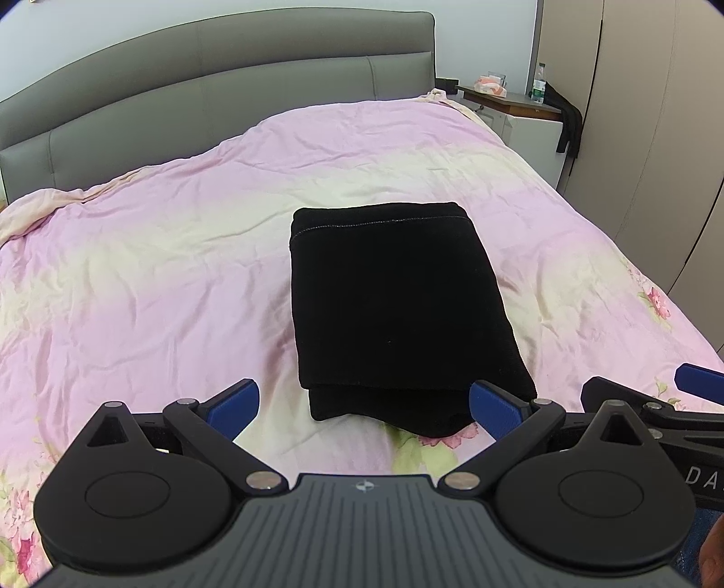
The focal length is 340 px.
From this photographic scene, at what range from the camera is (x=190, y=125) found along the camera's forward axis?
892 mm

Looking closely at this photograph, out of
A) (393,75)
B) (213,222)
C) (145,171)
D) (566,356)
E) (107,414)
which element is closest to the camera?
(107,414)

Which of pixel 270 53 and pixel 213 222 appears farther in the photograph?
pixel 270 53

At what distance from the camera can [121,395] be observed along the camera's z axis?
0.326m

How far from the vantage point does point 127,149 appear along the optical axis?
84.2cm

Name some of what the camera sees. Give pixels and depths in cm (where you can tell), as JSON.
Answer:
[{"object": "pink floral duvet", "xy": [136, 281], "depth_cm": 46.7}, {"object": "black pants", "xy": [394, 312]}, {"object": "grey padded headboard", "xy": [217, 86], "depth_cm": 87.0}]

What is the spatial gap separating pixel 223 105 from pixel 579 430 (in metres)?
1.197

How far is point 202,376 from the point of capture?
0.344 metres

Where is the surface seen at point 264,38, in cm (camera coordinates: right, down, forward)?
(-34.5, -88.5, 84.1)

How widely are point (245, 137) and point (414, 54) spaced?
2.572 ft

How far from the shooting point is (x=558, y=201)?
0.642m

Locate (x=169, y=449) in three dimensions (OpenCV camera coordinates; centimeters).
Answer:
(-5.8, 4.4, 7.9)

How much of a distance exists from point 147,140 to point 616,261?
1.357m

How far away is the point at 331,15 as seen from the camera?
0.863 meters

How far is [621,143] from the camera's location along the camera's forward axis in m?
1.506

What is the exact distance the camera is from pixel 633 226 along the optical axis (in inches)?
64.93

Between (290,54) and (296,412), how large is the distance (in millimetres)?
1138
